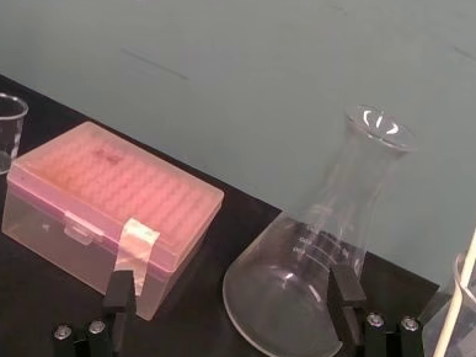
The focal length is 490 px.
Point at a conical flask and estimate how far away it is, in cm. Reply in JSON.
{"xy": [316, 271], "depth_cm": 27.0}
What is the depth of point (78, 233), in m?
0.277
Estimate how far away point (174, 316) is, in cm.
29.4
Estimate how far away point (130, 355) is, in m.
0.264
